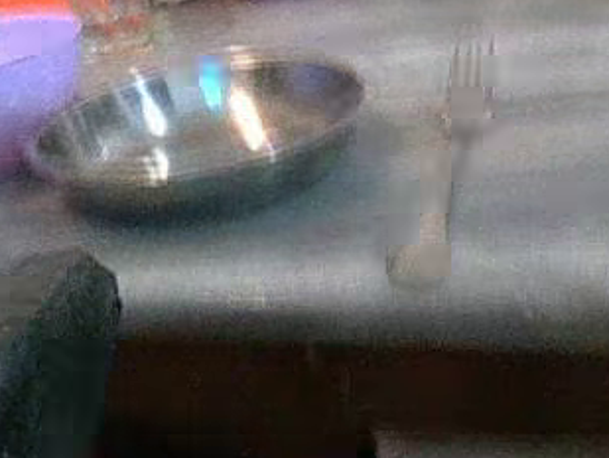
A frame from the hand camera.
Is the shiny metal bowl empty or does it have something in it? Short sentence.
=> The metal bowl looks empty, with just light reflections inside.
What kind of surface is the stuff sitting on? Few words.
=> A light greyish tabletop
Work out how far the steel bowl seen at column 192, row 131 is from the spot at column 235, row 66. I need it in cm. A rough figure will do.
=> 4
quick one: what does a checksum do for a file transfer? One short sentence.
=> It lets you check whether the data got corrupted along the way.
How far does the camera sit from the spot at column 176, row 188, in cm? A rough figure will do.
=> 31
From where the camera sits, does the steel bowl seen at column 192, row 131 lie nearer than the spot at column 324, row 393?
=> no
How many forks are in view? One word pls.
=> One
